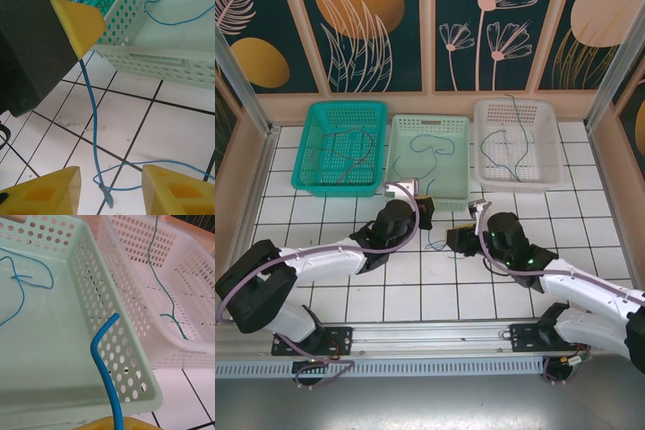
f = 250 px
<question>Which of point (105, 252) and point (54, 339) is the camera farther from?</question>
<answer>point (105, 252)</answer>
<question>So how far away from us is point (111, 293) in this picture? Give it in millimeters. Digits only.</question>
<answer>316</answer>
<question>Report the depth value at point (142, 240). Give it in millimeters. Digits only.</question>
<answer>542</answer>
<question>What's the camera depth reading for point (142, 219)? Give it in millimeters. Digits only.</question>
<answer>511</answer>
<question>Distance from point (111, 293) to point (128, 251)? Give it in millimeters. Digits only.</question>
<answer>260</answer>
